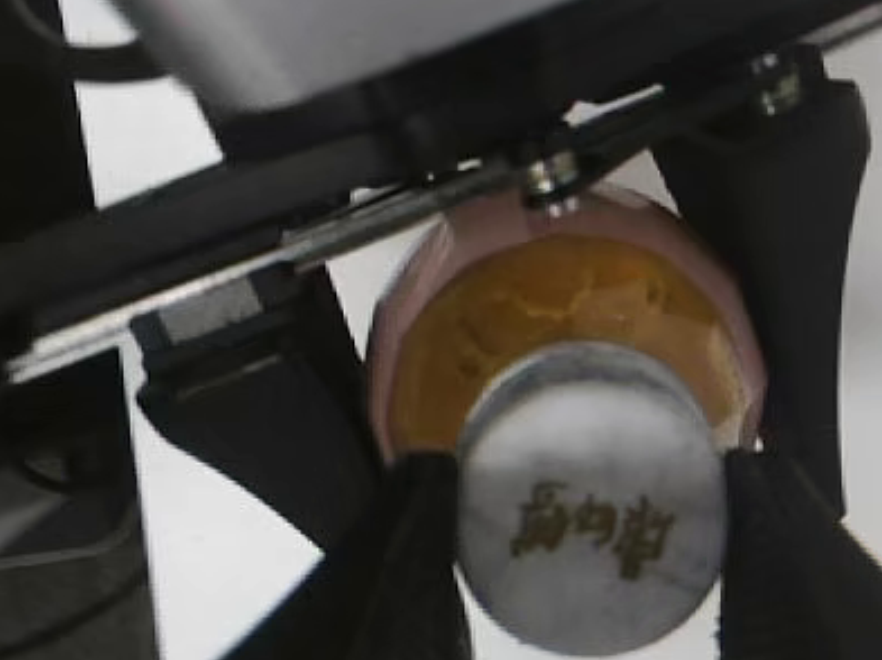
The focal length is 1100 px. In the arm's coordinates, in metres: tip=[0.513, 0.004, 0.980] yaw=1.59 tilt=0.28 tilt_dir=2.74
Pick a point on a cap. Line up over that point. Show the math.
Cap: pixel (593, 526)
Where the gripper would land: (594, 539)
Error right in the image ≈ -0.001 m
Error up in the image ≈ 0.006 m
Image right, in the arm's axes = (cos(yaw), sin(yaw)) = (cos(1.59), sin(1.59)) = (-0.019, 1.000)
Image up, in the arm's axes = (-sin(yaw), cos(yaw)) = (-1.000, -0.019)
Move = error right × image right + error up × image up = -0.001 × (-0.019, 1.000) + 0.006 × (-1.000, -0.019) = (-0.006, -0.001) m
Goal = tip + move = (0.513, 0.004) + (-0.006, -0.001) = (0.507, 0.003) m
Distance to move = √((-0.006)² + (-0.001)²) = 0.006 m
Lined up before the move (within 0.02 m)? 0.006 < 0.02, so yes
